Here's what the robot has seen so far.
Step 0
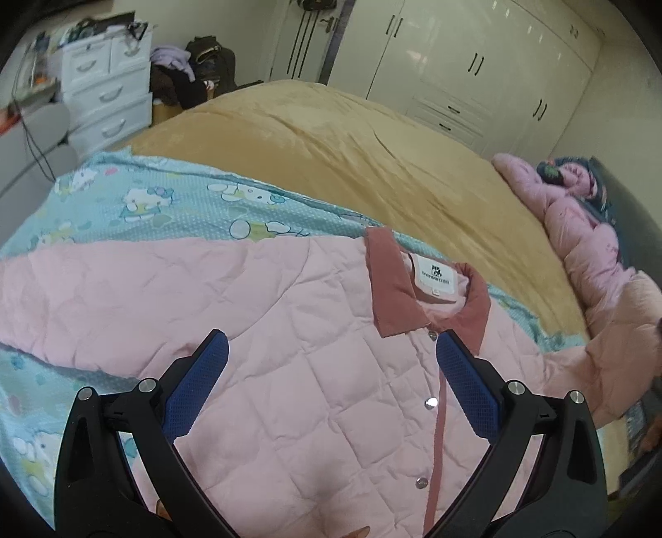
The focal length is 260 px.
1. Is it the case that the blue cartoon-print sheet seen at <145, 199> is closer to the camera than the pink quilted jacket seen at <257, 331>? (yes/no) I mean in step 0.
No
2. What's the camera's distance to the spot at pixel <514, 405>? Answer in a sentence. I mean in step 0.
The spot at pixel <514, 405> is at a depth of 2.1 in.
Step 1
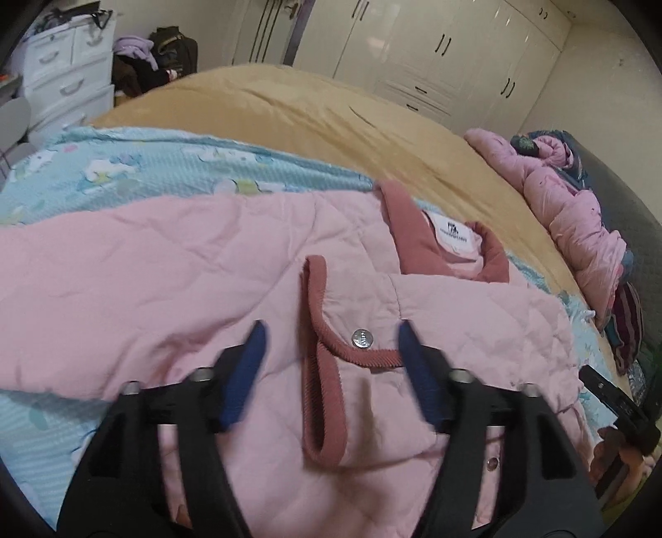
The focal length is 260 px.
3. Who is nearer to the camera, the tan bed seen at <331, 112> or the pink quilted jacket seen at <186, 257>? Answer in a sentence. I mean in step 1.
In the depth comparison of the tan bed seen at <331, 112> and the pink quilted jacket seen at <186, 257>, the closer one is the pink quilted jacket.
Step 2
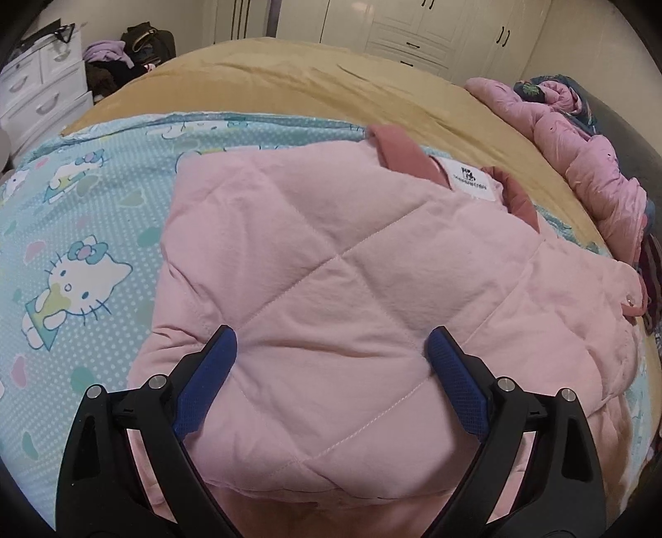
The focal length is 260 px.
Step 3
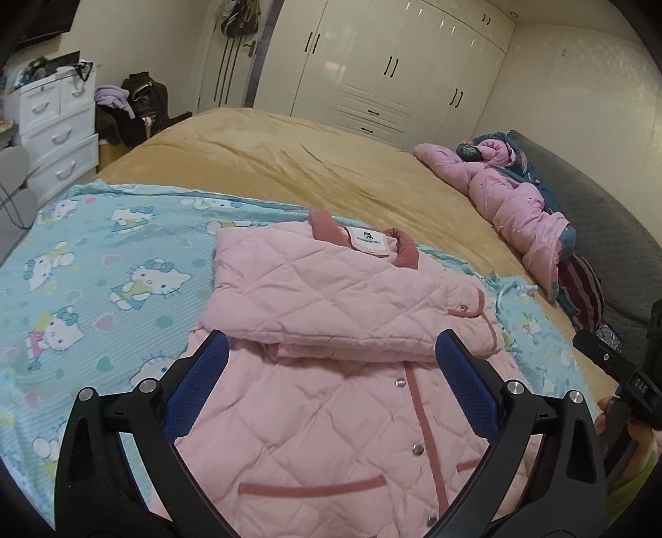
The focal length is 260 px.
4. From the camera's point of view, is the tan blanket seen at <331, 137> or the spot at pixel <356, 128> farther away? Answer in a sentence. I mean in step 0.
In terms of distance to the camera, between the spot at pixel <356, 128> and the tan blanket seen at <331, 137> the larger belongs to the spot at pixel <356, 128>.
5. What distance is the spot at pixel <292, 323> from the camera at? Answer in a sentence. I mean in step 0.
The range from the camera to the spot at pixel <292, 323> is 10.7 in.
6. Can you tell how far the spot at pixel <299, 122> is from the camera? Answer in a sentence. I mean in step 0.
From the lens, the spot at pixel <299, 122> is about 28.4 in away.
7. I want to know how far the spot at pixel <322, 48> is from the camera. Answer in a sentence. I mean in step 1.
The distance from the camera to the spot at pixel <322, 48> is 66.6 in.
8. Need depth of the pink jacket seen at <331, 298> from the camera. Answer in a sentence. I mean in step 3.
The camera sees the pink jacket seen at <331, 298> at a depth of 12.5 in.
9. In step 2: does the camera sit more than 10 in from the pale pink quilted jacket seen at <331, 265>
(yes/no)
No
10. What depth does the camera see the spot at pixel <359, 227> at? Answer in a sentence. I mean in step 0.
The spot at pixel <359, 227> has a depth from the camera of 16.6 in.
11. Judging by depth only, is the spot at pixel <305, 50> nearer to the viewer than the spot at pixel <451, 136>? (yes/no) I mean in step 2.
No
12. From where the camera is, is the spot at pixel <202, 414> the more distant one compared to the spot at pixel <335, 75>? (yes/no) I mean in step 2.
No
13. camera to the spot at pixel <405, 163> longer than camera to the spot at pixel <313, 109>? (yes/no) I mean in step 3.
No
